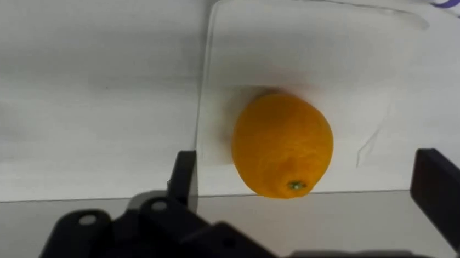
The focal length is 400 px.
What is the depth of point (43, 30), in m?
0.228
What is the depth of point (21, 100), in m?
0.255
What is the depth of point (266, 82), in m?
0.257
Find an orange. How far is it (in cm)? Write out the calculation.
Pixel: (283, 145)
Edge pixels: (268, 197), (294, 94)
Size in pixels = sqrt((294 - 268)^2 + (197 - 94)^2) = 106 px
True size ≈ 6.4 cm
Distance from the camera = focal length * true size / size in pixels = 400 * 6.4 / 106 = 24.2 cm
